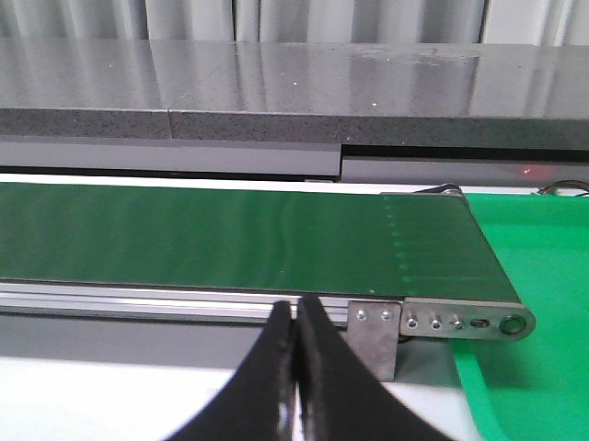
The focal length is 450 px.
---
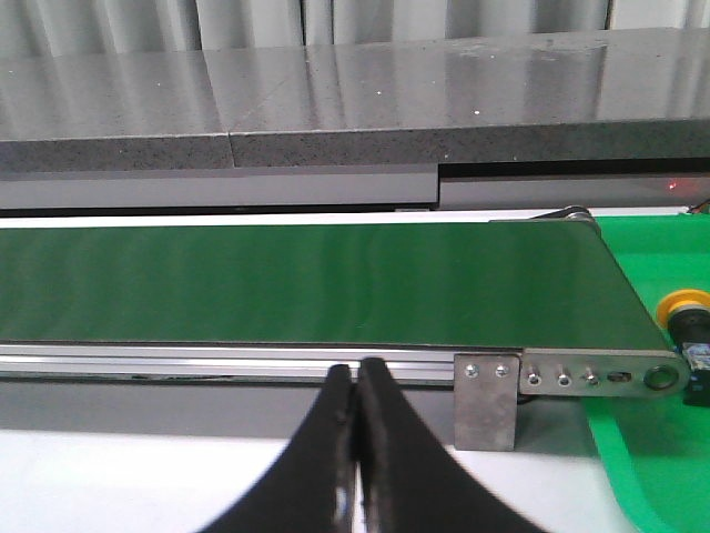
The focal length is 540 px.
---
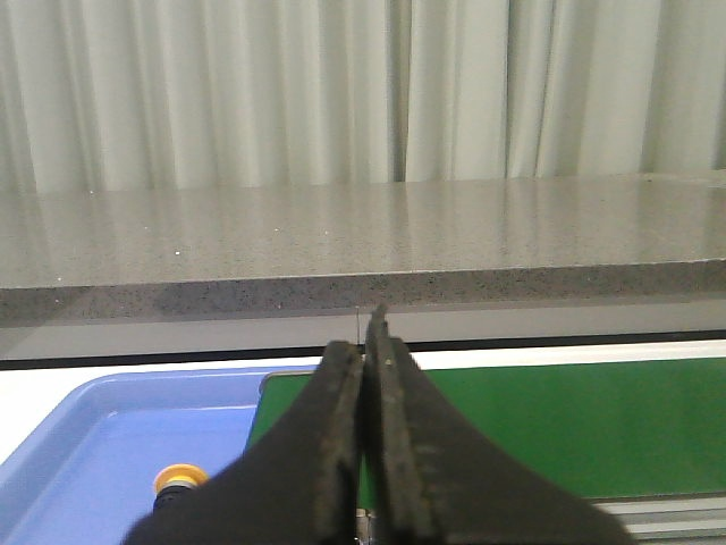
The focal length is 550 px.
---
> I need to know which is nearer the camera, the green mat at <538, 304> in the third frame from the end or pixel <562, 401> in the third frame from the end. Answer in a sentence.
Between the green mat at <538, 304> in the third frame from the end and pixel <562, 401> in the third frame from the end, the lens is nearest to pixel <562, 401> in the third frame from the end.
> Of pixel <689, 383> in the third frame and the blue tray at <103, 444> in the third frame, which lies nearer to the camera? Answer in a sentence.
Comparing how far pixel <689, 383> in the third frame and the blue tray at <103, 444> in the third frame are from the camera, the nearer is pixel <689, 383> in the third frame.
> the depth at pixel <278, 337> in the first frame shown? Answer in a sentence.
The camera is separated from pixel <278, 337> in the first frame shown by 3.6 in.
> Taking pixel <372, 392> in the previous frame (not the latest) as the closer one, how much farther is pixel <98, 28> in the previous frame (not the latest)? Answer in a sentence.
How much farther pixel <98, 28> in the previous frame (not the latest) is than pixel <372, 392> in the previous frame (not the latest) from the camera: 42.6 in.
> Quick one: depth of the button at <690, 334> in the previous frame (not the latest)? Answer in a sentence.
The depth of the button at <690, 334> in the previous frame (not the latest) is 13.4 in.
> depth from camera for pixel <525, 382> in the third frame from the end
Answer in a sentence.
The distance between the lens and pixel <525, 382> in the third frame from the end is 12.2 in.
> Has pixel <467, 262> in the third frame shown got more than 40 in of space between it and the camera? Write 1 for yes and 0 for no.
0
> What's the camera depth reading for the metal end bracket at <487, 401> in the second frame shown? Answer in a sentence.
From where the picture was taken, the metal end bracket at <487, 401> in the second frame shown is about 11.6 in away.
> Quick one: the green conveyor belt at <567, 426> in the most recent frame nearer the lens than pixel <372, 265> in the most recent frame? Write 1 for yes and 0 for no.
1
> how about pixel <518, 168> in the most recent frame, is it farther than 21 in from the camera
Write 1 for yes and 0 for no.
1
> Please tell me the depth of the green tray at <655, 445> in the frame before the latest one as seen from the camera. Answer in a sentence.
The distance from the camera to the green tray at <655, 445> in the frame before the latest one is 12.0 in.
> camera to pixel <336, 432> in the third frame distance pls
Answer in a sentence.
The image puts pixel <336, 432> in the third frame at a depth of 3.1 in.
